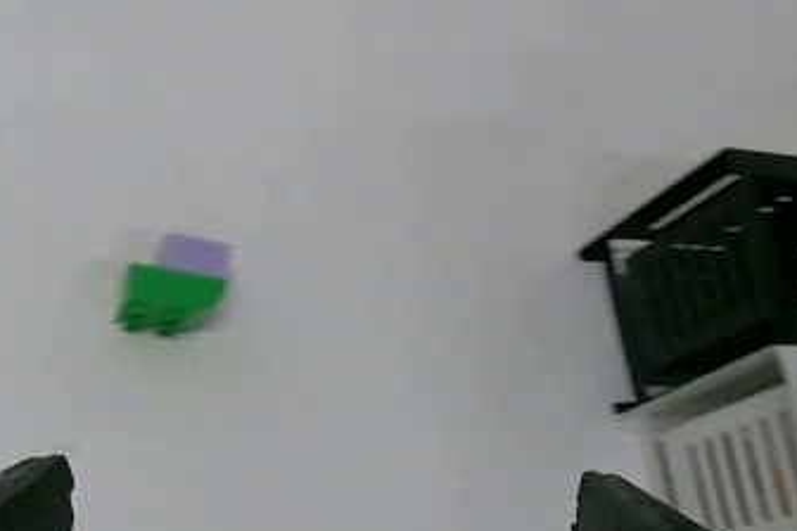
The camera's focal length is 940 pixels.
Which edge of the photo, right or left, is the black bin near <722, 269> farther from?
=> left
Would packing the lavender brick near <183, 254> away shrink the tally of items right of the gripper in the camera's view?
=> no
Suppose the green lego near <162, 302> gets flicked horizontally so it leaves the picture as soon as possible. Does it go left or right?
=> left
